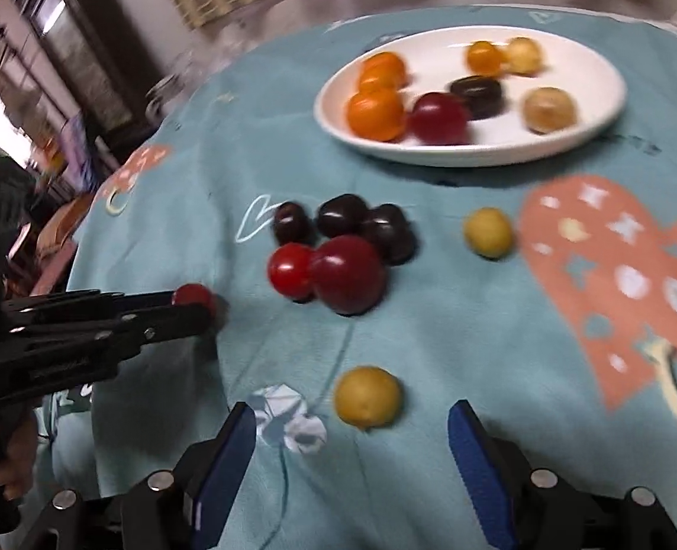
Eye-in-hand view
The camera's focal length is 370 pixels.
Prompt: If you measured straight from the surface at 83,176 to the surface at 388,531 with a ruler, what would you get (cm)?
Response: About 216.3 centimetres apart.

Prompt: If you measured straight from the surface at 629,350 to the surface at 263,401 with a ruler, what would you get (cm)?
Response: About 17.8 centimetres apart.

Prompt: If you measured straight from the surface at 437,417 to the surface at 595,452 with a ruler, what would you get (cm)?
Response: About 7.0 centimetres apart.

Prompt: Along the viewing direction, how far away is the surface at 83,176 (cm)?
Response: I'd estimate 159.5 centimetres.

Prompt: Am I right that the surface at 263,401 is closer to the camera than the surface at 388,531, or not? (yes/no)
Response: no

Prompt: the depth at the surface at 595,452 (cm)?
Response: Maybe 10.3 centimetres.

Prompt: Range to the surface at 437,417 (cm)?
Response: I'd say 13.9 centimetres.

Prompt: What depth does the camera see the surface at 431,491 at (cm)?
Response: Roughly 12.1 centimetres.

